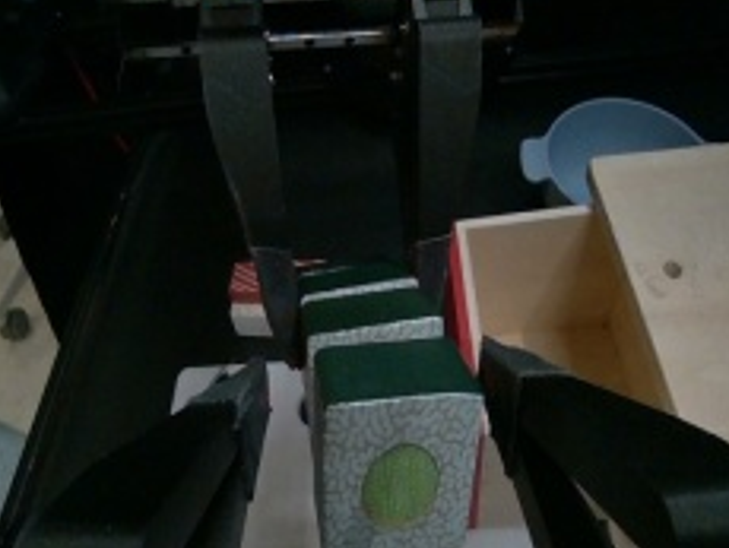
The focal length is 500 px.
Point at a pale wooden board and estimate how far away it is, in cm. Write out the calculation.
Location: (692, 210)
Endpoints: (673, 153), (673, 403)
Size in the image = 403 - 153 = 250 px
Physical size ≈ 13.3 cm
Depth = focal length · physical size / size in the image = 500 · 13.3 / 250 = 26.6 cm
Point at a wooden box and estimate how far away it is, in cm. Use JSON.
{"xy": [645, 296], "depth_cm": 25.3}
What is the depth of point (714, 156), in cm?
29.3
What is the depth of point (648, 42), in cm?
51.7
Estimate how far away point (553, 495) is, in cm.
11.7
